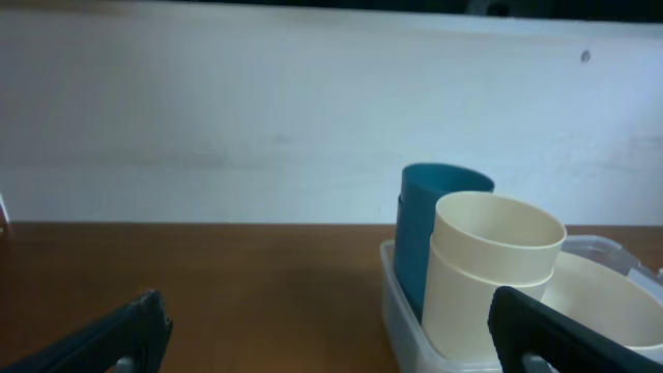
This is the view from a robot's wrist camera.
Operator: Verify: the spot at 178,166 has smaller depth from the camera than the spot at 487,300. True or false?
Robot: false
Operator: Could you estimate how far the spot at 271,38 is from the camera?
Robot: 0.555m
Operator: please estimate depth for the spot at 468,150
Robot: 0.644m
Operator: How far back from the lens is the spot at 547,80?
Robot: 0.603m
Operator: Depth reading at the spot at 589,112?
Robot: 0.628m
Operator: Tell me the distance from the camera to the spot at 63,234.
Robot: 0.585m
